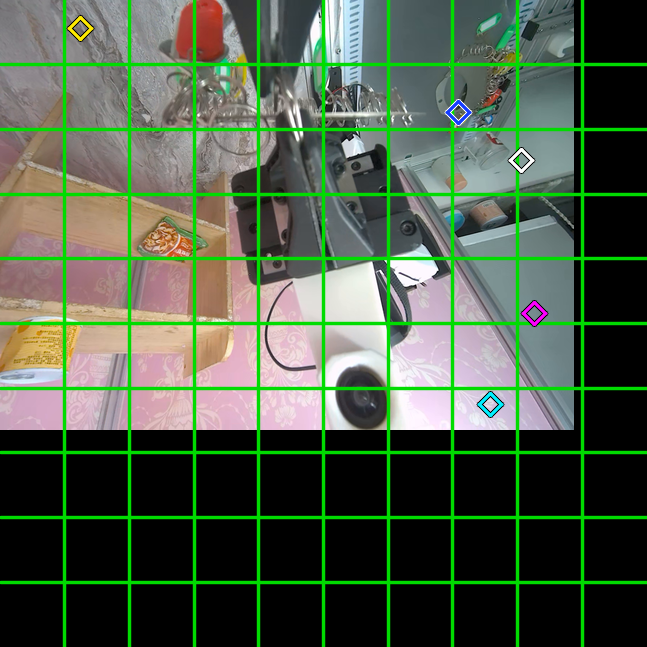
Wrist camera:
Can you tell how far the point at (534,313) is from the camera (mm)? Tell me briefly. 638 millimeters.
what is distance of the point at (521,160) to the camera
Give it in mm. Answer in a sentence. Its depth is about 873 millimeters.
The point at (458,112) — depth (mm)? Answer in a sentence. The point at (458,112) sits about 721 millimeters away.
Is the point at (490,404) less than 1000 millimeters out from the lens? Yes.
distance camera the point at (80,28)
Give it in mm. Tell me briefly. Around 429 millimeters.
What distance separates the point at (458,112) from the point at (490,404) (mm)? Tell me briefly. About 680 millimeters, straight-line.
